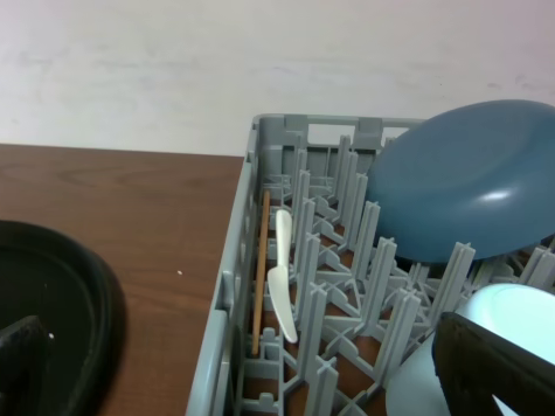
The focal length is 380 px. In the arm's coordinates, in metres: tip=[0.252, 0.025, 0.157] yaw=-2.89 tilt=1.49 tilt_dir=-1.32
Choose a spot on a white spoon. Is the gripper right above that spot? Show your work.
White spoon: at (279, 272)
Going straight down, the gripper lands: below the image
Offset right in the image: about 0.032 m
Offset up in the image: about 0.198 m
Image right, in the arm's axes = (cos(yaw), sin(yaw)) = (cos(-2.89), sin(-2.89)) = (-0.969, -0.249)
Image up, in the arm's axes = (-sin(yaw), cos(yaw)) = (0.249, -0.969)
Move = offset right * image right + offset up * image up = 0.032 * (-0.969, -0.249) + 0.198 * (0.249, -0.969) = (0.018, -0.200) m
New position = tip + move = (0.252, 0.025) + (0.018, -0.200) = (0.270, -0.175) m
Distance to move = sqrt(0.018^2 + (-0.200)^2) = 0.201 m
Lined up (within 0.02 m)? 0.201 >= 0.02, so no
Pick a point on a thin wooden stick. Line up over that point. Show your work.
Thin wooden stick: at (265, 214)
Going straight down, the gripper lands: below the image
Offset right in the image: about 0.026 m
Offset up in the image: about 0.308 m
Image right, in the arm's axes = (cos(yaw), sin(yaw)) = (cos(-2.89), sin(-2.89)) = (-0.969, -0.249)
Image up, in the arm's axes = (-sin(yaw), cos(yaw)) = (0.249, -0.969)
Move = offset right * image right + offset up * image up = 0.026 * (-0.969, -0.249) + 0.308 * (0.249, -0.969) = (0.051, -0.305) m
New position = tip + move = (0.252, 0.025) + (0.051, -0.305) = (0.303, -0.280) m
Distance to move = sqrt(0.051^2 + (-0.305)^2) = 0.309 m
Lined up before the move (within 0.02 m)? 0.309 >= 0.02, so no
